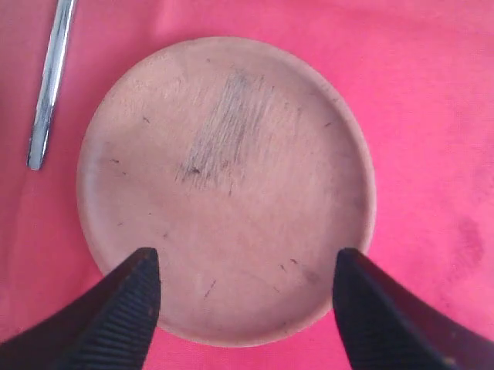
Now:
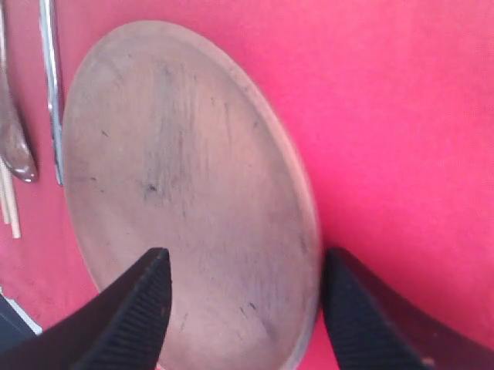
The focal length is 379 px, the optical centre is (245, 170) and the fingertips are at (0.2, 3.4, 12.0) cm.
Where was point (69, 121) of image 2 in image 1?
[108, 103]
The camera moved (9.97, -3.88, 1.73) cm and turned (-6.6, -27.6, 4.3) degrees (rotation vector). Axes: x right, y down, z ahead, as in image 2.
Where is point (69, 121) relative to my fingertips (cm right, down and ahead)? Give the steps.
Match in image 1: (108, 103)
Lens distortion: small
Without the rotation = (108, 103) rotated by (6.6, 27.6, -4.3) degrees = (289, 65)
Parallax in x = 289 - 69 = 220 px
Pixels from centre = 289 - 245 = 44 px
Depth = (focal length * move right - pixels from centre * move ahead) / parallax = (379 * 9.97 - 44 * 1.73) / 220 = (3778.63 - 76.12) / 220 = 3702.51 / 220 = 16.8 cm
Right of the camera = (x - centre x) * depth / focal length = (69 - 245) * 16.8 / 379 = -7.8 cm
Down from the camera = (y - centre y) * depth / focal length = (121 - 170) * 16.8 / 379 = -2.2 cm
From the fingertips = (right, down, depth) - fingertips = (-7.8, -2.2, 16.8) - (0.2, 3.4, 12.0) = (-8.0, -5.6, 4.8) cm
Would closing now pinch that exact spot? no
